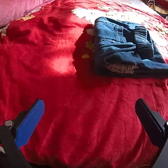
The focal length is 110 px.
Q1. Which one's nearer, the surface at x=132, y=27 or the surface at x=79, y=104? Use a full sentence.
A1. The surface at x=132, y=27 and the surface at x=79, y=104 differ in depth, and the closer of them is the surface at x=79, y=104.

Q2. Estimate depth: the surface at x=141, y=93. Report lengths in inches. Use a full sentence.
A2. The camera sees the surface at x=141, y=93 at a depth of 7.5 inches.

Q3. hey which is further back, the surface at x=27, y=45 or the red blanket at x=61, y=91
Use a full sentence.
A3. Of the surface at x=27, y=45 and the red blanket at x=61, y=91, the one with the larger depth is the surface at x=27, y=45.

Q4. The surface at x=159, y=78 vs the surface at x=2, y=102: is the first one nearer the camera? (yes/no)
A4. no

